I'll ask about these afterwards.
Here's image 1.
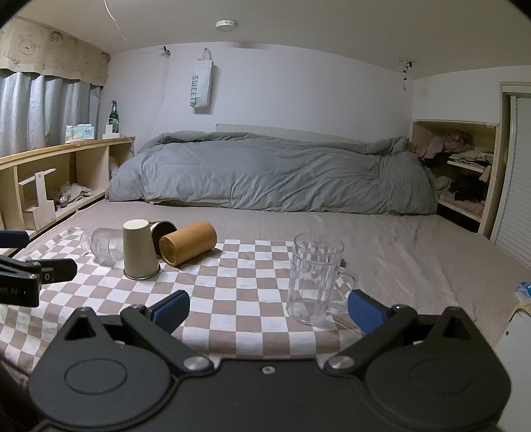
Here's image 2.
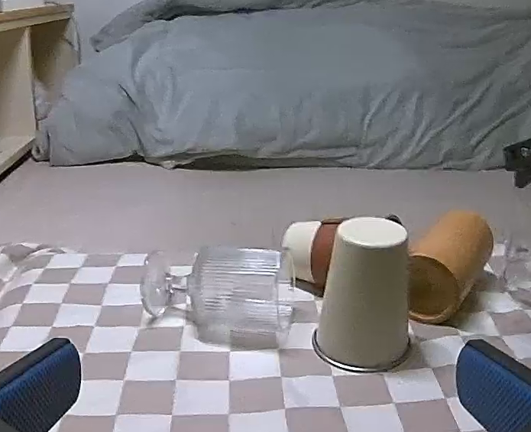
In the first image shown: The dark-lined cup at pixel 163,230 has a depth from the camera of 20.2 in.
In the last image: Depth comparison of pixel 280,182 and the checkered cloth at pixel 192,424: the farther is pixel 280,182.
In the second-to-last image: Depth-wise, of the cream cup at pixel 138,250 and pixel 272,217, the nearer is the cream cup at pixel 138,250.
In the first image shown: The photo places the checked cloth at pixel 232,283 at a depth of 17.9 in.
